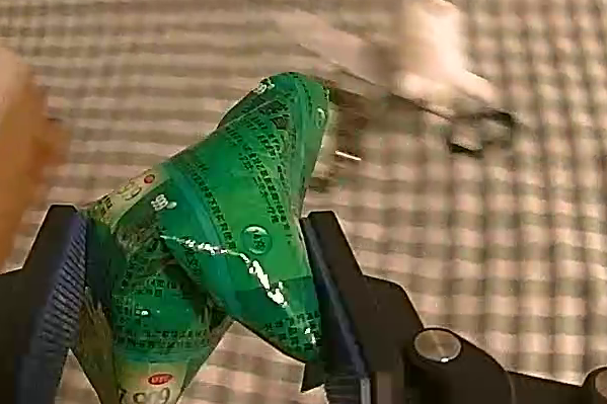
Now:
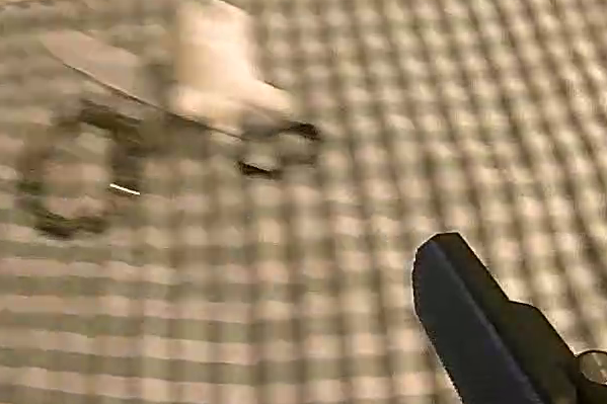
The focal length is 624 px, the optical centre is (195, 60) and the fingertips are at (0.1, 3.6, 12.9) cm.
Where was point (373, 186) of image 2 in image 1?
[556, 173]
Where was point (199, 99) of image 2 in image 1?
[420, 84]
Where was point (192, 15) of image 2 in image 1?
[414, 9]
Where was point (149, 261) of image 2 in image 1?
[364, 219]
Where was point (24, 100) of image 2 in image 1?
[256, 71]
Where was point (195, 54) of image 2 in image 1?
[417, 44]
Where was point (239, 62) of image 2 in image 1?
[453, 54]
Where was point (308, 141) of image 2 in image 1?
[506, 128]
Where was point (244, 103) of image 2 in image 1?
[457, 91]
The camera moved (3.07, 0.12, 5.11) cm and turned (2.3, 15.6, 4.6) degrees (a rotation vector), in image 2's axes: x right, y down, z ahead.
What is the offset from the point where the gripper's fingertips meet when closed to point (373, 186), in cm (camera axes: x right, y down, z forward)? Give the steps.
Same point in image 1: (556, 173)
Lens distortion: too large to triangulate
Estimated depth ≈ 28.5 cm
Right of the camera ≈ 8.5 cm
Down from the camera ≈ 6.0 cm
Offset = (right, down, depth) − fingertips = (8.5, 6.0, 28.5) − (0.1, 3.6, 12.9) = (8.4, 2.4, 15.6) cm
Between the fingers? no
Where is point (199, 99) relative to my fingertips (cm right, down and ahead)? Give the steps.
Same point in image 1: (420, 84)
Lens distortion: too large to triangulate
Estimated depth ≈ 30.0 cm
Right of the camera = (x − centre x) × depth ÷ focal length = (199 − 195) × 30.0 ÷ 624 = 0.2 cm
Down from the camera = (y − centre y) × depth ÷ focal length = (99 − 60) × 30.0 ÷ 624 = 1.9 cm
Offset = (right, down, depth) − fingertips = (0.2, 1.9, 30.0) − (0.1, 3.6, 12.9) = (0.1, -1.7, 17.1) cm
Between the fingers? no
